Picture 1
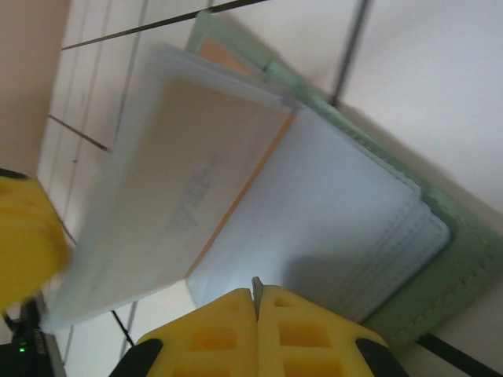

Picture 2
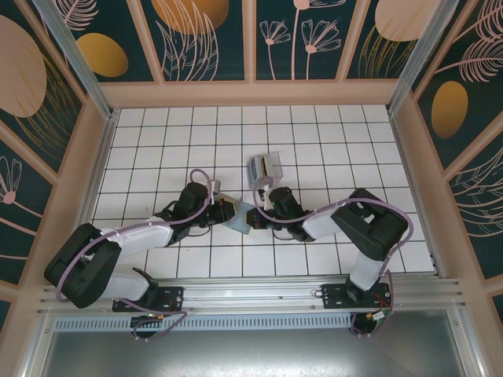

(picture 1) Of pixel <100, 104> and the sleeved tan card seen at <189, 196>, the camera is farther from pixel <100, 104>.
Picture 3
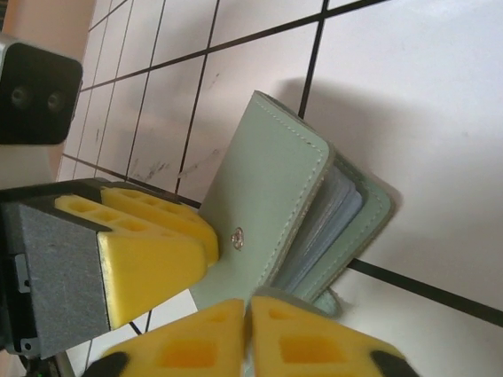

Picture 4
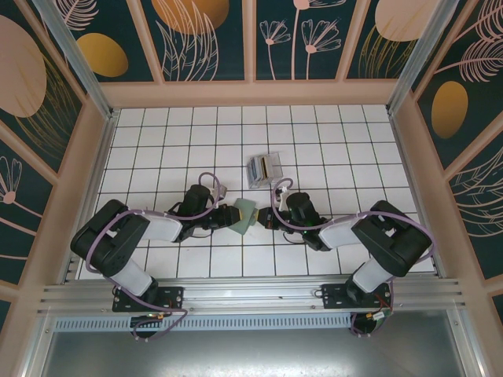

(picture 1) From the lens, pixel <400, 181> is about 3 inches away.
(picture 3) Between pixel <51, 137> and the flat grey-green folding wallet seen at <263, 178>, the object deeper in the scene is pixel <51, 137>.
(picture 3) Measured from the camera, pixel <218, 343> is 3 inches away.
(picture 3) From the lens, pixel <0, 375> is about 24 inches away.
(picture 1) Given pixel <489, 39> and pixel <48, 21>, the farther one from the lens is pixel <48, 21>.
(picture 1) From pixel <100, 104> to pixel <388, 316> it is 12 inches.
